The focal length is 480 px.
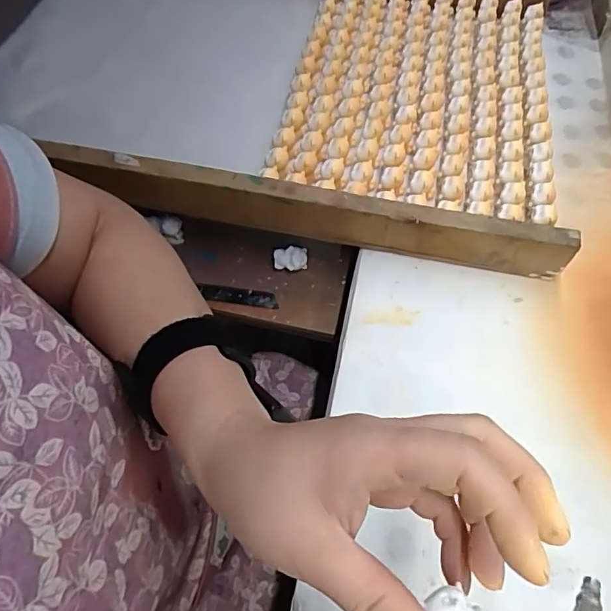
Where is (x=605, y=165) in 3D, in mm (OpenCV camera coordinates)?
(298, -139, 471)

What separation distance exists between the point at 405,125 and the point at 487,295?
175mm

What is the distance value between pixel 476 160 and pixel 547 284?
12.7cm

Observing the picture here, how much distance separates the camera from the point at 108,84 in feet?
1.79

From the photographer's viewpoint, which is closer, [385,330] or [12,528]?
[12,528]

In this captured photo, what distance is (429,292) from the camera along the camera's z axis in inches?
15.66

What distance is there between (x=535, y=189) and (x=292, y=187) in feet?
0.70

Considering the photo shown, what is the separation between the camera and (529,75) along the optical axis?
19.29 inches

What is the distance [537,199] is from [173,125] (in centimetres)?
38.3

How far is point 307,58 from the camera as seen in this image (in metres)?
0.49

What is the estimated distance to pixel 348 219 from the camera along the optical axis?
1.279ft

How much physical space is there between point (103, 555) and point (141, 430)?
3.02 inches

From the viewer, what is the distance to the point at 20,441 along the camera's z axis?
0.18 meters

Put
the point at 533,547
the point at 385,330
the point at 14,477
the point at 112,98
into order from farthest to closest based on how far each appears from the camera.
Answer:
the point at 112,98, the point at 385,330, the point at 14,477, the point at 533,547

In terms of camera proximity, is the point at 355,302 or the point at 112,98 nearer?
the point at 355,302

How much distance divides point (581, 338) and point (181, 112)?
46.5cm

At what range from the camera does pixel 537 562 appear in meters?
0.14

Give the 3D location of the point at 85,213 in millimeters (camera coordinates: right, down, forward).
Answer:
(-129, -54, 283)

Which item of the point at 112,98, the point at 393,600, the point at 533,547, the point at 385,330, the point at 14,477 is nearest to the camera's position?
the point at 533,547

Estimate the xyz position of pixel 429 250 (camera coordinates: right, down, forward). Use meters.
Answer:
(0.104, -0.046, 0.401)

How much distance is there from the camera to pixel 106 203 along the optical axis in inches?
11.60

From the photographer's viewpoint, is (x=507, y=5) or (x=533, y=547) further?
(x=507, y=5)

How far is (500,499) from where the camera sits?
0.14 meters
